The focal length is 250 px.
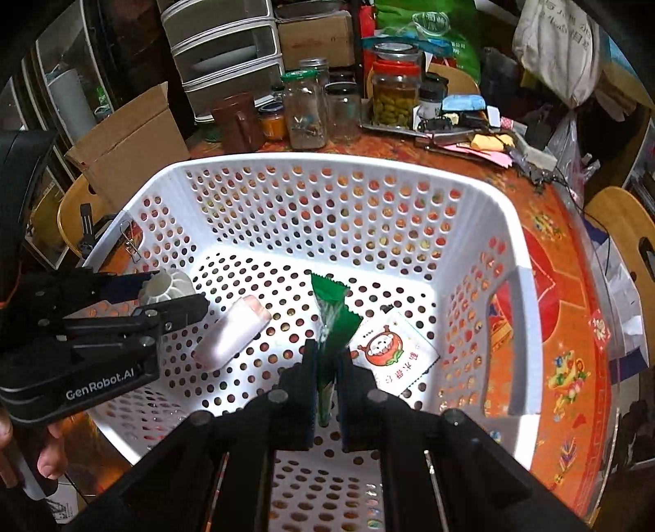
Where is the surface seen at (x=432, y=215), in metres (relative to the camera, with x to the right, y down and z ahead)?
(0.081, -0.049, 0.173)

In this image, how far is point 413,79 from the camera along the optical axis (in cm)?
32.2

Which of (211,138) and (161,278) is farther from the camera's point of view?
(211,138)

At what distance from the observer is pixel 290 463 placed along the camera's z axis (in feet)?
0.484

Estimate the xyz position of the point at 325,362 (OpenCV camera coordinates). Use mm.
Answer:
(0, 38, 112)

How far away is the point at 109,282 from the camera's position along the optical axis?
4.87 inches

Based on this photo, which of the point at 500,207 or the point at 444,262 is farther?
the point at 444,262

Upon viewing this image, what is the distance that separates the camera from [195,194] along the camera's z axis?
0.226 meters

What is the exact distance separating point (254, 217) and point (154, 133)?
0.370 meters

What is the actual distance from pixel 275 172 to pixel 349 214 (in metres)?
0.069

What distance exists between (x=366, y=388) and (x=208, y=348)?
160 mm

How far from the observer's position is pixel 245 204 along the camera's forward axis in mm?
226

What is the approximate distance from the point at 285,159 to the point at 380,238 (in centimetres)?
10.3

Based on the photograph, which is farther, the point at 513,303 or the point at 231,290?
the point at 231,290

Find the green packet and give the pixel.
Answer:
[334,315]

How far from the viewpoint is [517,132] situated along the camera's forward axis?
1.184 ft

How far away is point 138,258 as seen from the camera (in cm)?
19.6

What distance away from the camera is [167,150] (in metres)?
0.398
